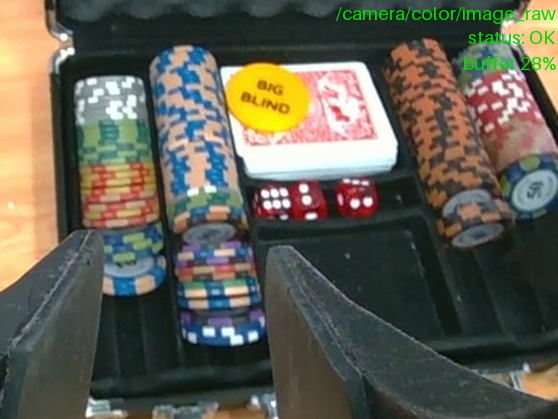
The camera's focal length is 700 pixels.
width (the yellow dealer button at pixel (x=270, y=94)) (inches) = 1.9
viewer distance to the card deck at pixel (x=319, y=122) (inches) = 15.6
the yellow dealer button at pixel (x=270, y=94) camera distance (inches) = 15.7
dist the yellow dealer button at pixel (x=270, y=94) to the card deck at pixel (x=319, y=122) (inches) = 1.3
